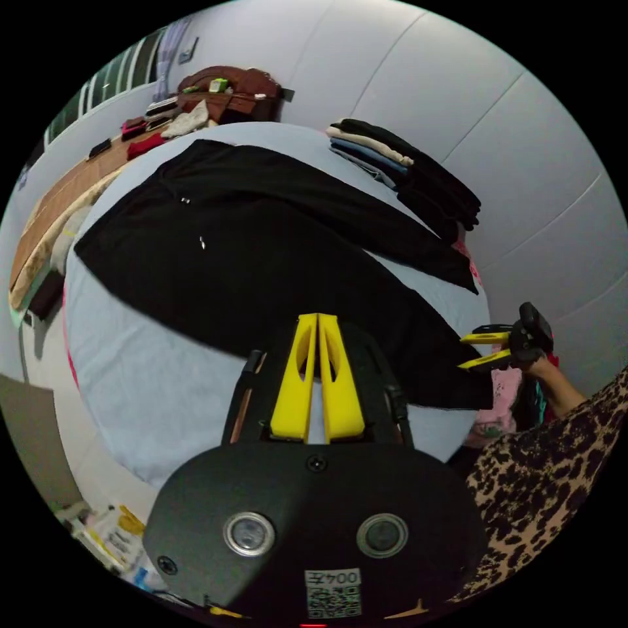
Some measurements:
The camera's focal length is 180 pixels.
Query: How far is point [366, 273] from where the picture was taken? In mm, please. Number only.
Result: 340
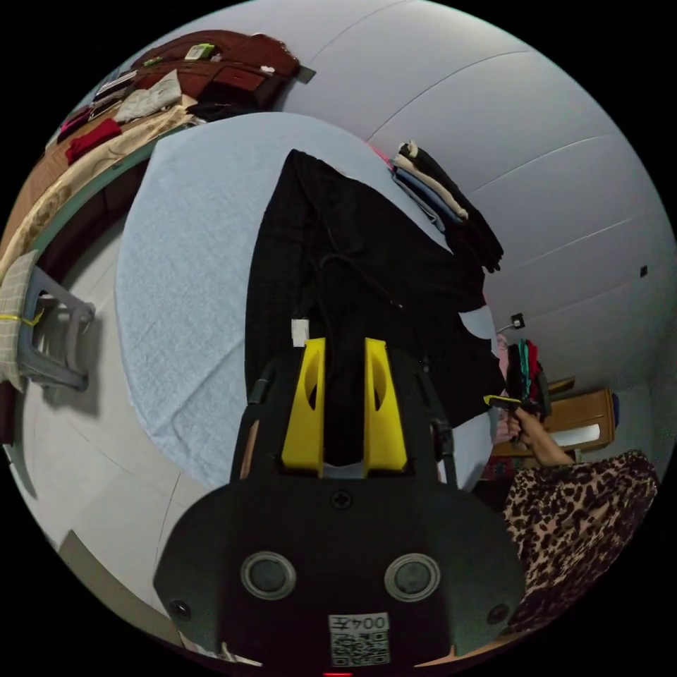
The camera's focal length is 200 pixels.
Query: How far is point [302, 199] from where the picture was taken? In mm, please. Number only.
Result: 247
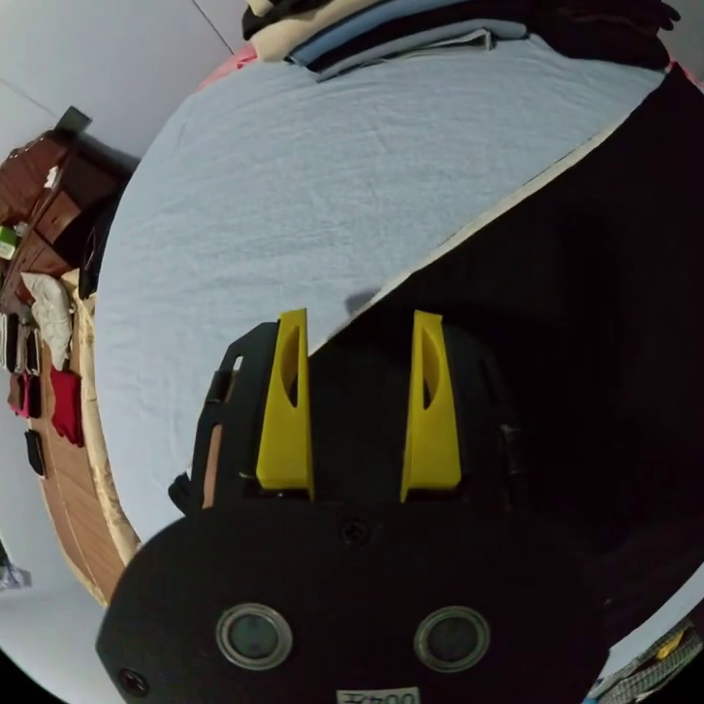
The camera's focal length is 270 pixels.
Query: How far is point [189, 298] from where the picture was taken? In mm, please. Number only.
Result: 268
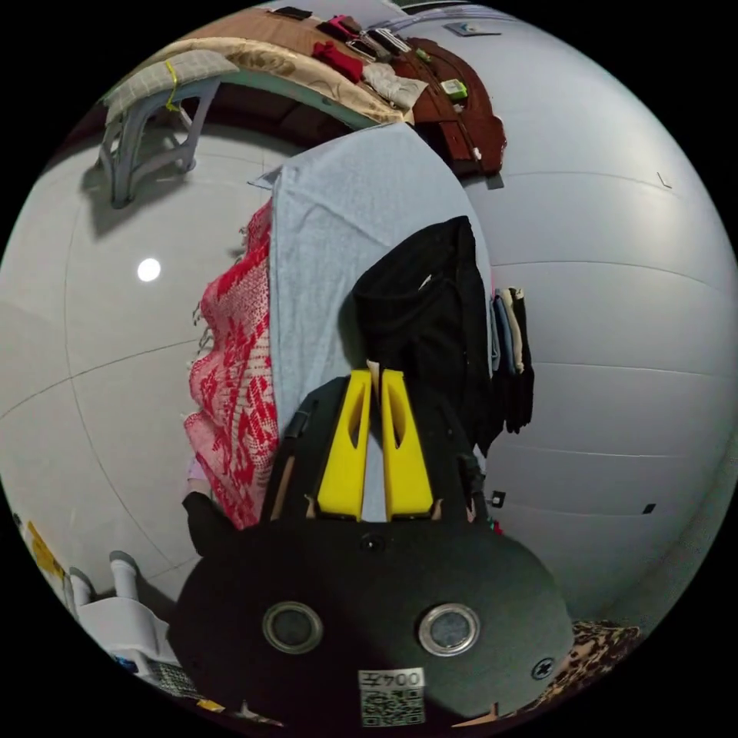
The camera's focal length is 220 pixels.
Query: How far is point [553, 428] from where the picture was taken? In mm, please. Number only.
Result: 1116
